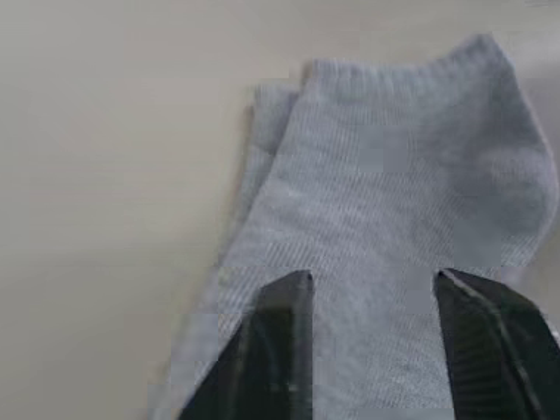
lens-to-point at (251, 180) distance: 5.8 inches.
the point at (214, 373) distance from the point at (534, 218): 5.0 inches.
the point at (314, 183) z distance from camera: 6.0 inches.
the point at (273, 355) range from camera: 2.7 inches.
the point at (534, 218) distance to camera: 6.5 inches.
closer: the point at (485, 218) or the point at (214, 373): The point at (214, 373).
